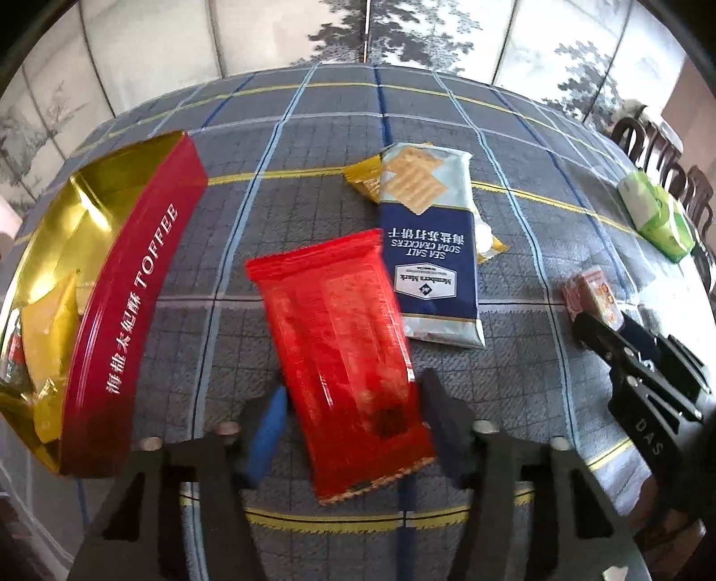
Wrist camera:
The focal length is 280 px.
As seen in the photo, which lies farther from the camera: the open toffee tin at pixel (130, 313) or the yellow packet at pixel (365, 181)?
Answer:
The yellow packet.
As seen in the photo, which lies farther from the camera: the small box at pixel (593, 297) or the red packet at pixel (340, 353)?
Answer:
The small box.
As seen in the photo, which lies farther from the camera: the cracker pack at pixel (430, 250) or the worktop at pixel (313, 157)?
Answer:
The worktop.
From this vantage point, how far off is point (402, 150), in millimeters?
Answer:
Looks like 144 millimeters.
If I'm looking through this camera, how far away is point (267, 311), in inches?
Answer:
Looks like 4.2 inches.
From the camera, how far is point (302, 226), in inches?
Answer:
Somewhere near 6.5 inches.
